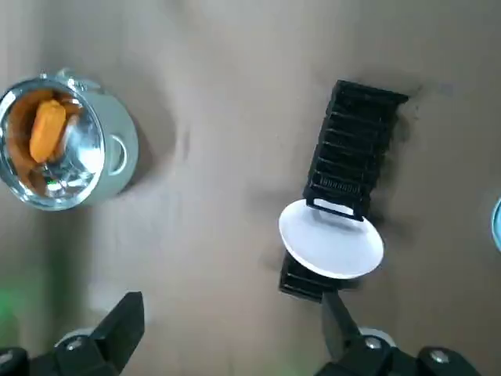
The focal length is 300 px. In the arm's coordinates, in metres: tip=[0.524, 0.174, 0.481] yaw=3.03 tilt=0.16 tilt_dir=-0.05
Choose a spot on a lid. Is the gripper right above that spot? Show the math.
Lid: at (338, 247)
Where the gripper would land: (285, 186)
Offset right in the picture: about 0.099 m
Offset up in the picture: about -0.095 m
Picture right, in the arm's axes = (cos(yaw), sin(yaw)) = (cos(3.03), sin(3.03)) = (-0.994, 0.111)
Picture up, in the arm's axes = (-sin(yaw), cos(yaw)) = (-0.111, -0.994)
Move = offset right * picture right + offset up * picture up = 0.099 * (-0.994, 0.111) + (-0.095) * (-0.111, -0.994) = (-0.088, 0.105) m
Goal = tip + move = (0.524, 0.174) + (-0.088, 0.105) = (0.436, 0.279) m
Length of the move = sqrt((-0.088)^2 + 0.105^2) = 0.137 m
Lined up (within 0.02 m)? 0.137 >= 0.02, so no
